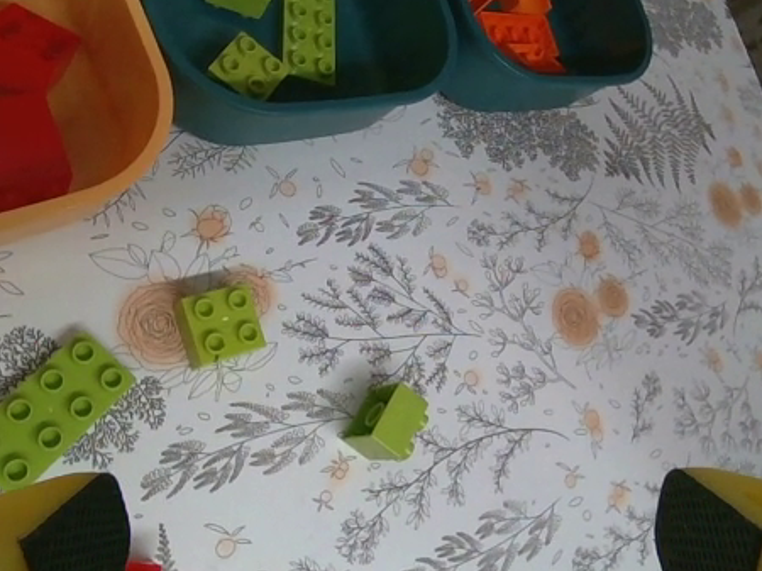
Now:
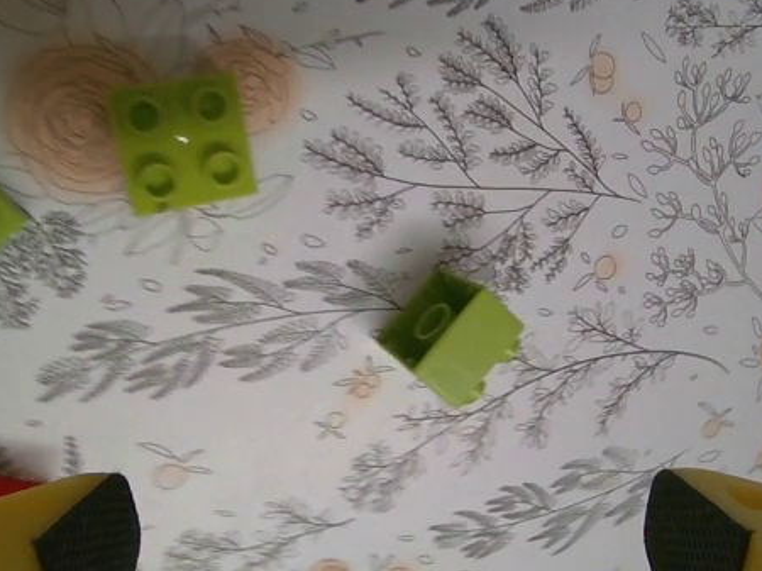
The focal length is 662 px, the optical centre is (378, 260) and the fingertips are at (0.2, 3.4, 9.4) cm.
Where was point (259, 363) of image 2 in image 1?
[273, 461]
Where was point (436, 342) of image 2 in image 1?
[379, 418]
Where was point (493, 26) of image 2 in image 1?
[374, 248]
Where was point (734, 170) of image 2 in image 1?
[530, 311]
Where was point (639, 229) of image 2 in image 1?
[484, 352]
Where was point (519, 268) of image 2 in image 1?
[418, 384]
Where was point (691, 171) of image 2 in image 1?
[506, 315]
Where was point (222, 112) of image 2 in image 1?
[244, 303]
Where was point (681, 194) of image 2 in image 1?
[504, 329]
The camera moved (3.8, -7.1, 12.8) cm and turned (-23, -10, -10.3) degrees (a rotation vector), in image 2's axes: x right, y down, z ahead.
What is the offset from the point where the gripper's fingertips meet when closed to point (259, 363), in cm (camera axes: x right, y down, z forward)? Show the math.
Match in image 1: (273, 461)
Lens distortion: small
Corrected for the turn = (273, 461) rotated by (23, 10, 10.3) degrees = (383, 178)
Disparity in y = 178 - 363 = -185 px
Pixels from centre = 178 - 260 = -82 px
Depth = (focal length * move down - pixels from centre * move ahead) / disparity = (662 * (-7.1) - (-82) * 12.8) / (-185) = (-4700.2 - (-1049.6)) / (-185) = -3650.6 / (-185) = 19.7 cm
Right of the camera = (x - centre x) * depth / focal length = (259 - 378) * 19.7 / 662 = -3.5 cm
Down from the camera = (y - centre y) * depth / focal length = (363 - 260) * 19.7 / 662 = 3.1 cm
Offset = (right, down, depth) - fingertips = (-3.5, 3.1, 19.7) - (0.2, 3.4, 9.4) = (-3.7, -0.3, 10.3) cm
Between the fingers? no
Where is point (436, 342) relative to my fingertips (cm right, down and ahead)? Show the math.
Match in image 1: (379, 418)
Lens distortion: small
Corrected for the turn = (379, 418) rotated by (23, 10, 10.3) degrees = (492, 158)
Disparity in y = 158 - 342 = -184 px
Pixels from centre = 158 - 260 = -102 px
Depth = (focal length * move down - pixels from centre * move ahead) / disparity = (662 * (-7.1) - (-102) * 12.8) / (-184) = (-4700.2 - (-1305.6)) / (-184) = -3394.6 / (-184) = 18.4 cm
Right of the camera = (x - centre x) * depth / focal length = (436 - 378) * 18.4 / 662 = 1.6 cm
Down from the camera = (y - centre y) * depth / focal length = (342 - 260) * 18.4 / 662 = 2.3 cm
Offset = (right, down, depth) - fingertips = (1.6, 2.3, 18.4) - (0.2, 3.4, 9.4) = (1.4, -1.1, 9.0) cm
Between the fingers? no
